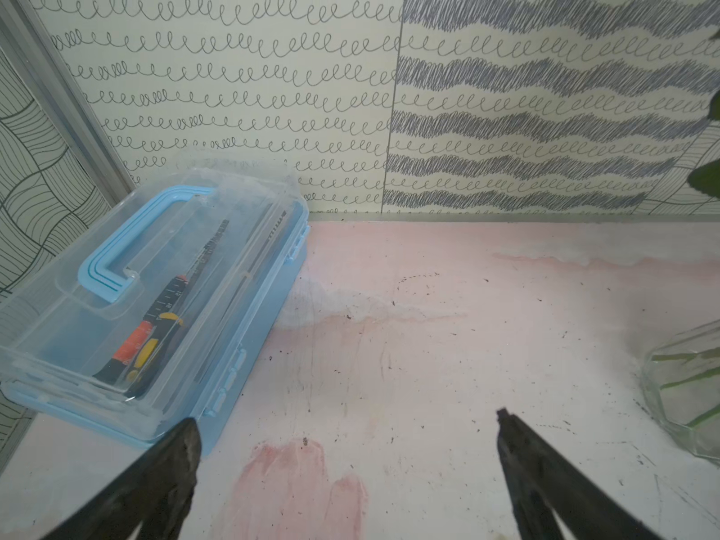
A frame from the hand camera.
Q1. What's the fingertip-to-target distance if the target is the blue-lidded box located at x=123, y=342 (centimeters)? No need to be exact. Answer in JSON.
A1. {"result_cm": 22}

